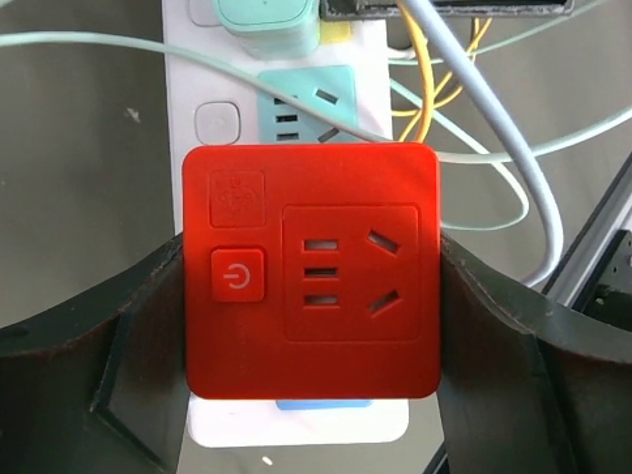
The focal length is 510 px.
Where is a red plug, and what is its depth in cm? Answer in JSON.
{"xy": [312, 238], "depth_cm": 11.3}
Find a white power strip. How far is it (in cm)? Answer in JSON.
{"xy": [212, 107], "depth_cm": 16.9}
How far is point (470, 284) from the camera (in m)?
0.099
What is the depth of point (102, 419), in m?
0.075
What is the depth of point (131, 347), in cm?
8.5
